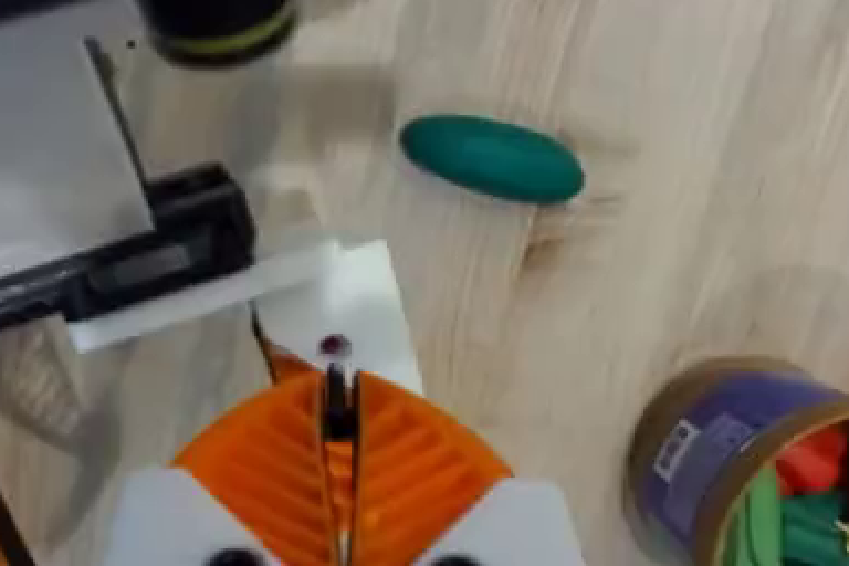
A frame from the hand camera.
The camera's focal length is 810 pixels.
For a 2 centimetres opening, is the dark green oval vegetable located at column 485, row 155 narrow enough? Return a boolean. False
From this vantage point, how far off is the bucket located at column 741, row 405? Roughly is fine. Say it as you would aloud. Forty centimetres.
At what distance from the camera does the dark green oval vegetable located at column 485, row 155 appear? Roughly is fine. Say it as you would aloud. Thirty-seven centimetres.
